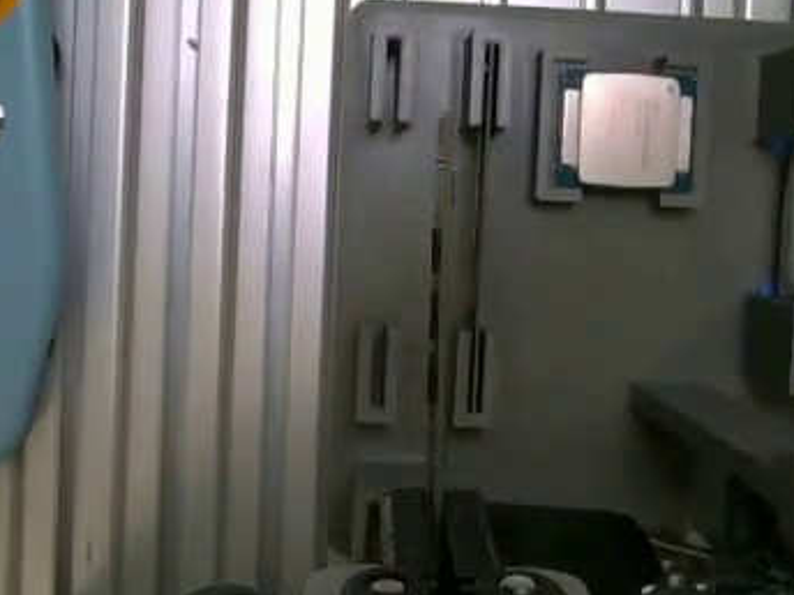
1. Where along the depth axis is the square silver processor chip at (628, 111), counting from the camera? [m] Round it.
0.34 meters
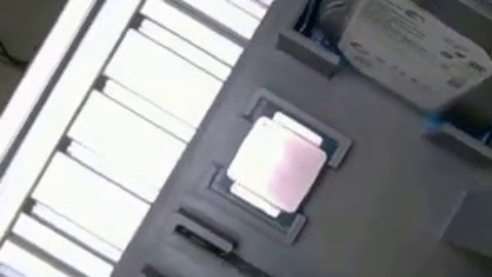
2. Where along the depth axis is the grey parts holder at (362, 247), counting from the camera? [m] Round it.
0.36 meters
